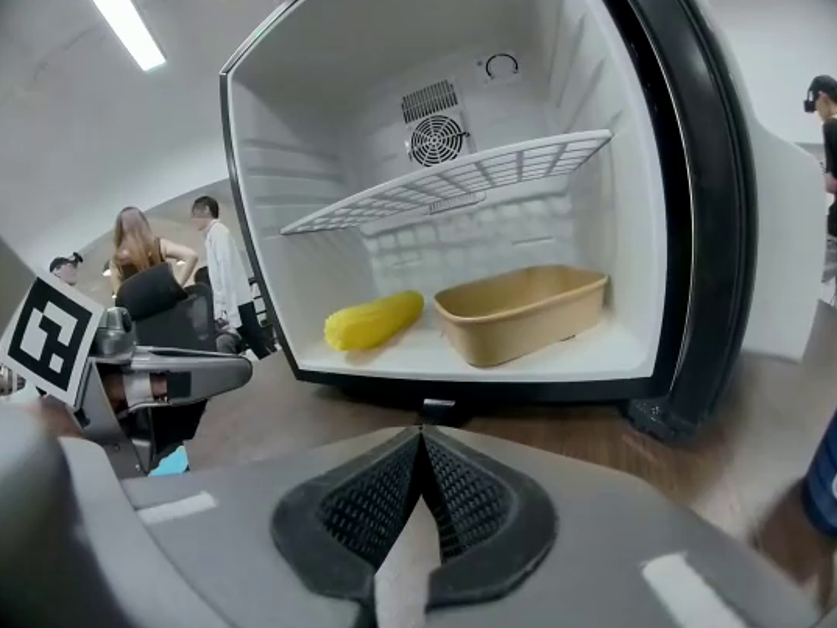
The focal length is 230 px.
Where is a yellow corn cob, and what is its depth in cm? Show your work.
Location: (365, 326)
Edge pixels: (369, 302), (381, 343)
Span in pixels = √((381 − 369)² + (343 − 302)²) = 43 px
Physical span ≈ 5.1 cm
Distance = focal length × physical span / span in pixels = 230 × 5.1 / 43 = 27.3 cm
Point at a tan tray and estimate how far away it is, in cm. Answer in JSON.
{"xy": [501, 317], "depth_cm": 16.8}
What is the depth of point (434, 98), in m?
0.297
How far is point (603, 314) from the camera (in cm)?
19.4
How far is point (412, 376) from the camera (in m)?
0.220
